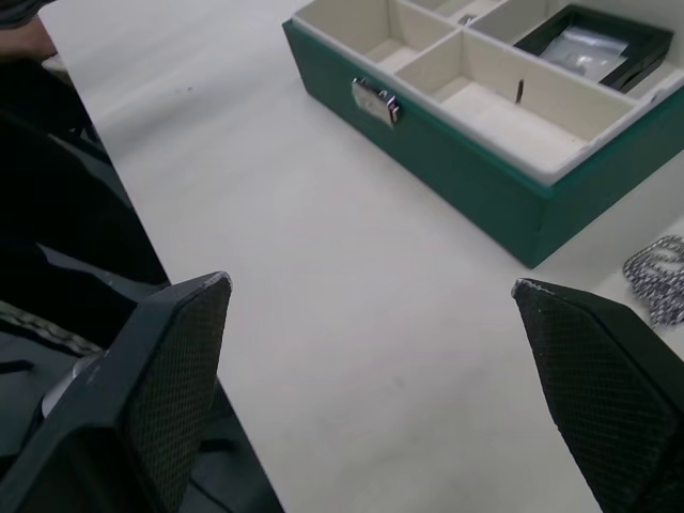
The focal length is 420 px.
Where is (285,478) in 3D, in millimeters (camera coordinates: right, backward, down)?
(-25, -183, 98)

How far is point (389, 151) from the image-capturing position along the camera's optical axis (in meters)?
0.27

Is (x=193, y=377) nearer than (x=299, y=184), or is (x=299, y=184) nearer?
(x=193, y=377)

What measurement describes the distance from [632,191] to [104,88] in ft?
1.53

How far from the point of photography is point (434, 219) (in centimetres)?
23.7

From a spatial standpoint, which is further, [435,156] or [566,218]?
[435,156]

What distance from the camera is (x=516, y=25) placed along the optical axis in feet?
0.94

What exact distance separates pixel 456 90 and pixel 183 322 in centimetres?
26.7

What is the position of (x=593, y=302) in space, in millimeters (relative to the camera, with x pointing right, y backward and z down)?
(48, -79, 9)

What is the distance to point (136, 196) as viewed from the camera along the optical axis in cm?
31.6

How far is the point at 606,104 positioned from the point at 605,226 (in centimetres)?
6.3

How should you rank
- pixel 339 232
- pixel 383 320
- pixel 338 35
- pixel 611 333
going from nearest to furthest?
pixel 611 333, pixel 383 320, pixel 339 232, pixel 338 35

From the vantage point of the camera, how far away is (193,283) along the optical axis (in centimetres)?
9.0

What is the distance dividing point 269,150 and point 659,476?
0.28 meters

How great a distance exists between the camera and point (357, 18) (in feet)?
1.02

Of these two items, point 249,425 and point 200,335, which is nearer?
point 200,335

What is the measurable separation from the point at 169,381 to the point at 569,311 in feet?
0.24

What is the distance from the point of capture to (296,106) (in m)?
0.33

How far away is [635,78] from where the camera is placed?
24.3cm

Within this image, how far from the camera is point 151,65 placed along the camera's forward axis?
423 mm

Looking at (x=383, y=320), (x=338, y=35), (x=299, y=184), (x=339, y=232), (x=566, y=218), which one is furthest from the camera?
(x=338, y=35)

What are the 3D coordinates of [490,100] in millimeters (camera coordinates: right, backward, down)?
(96, -271, -101)

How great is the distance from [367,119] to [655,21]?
7.00 inches
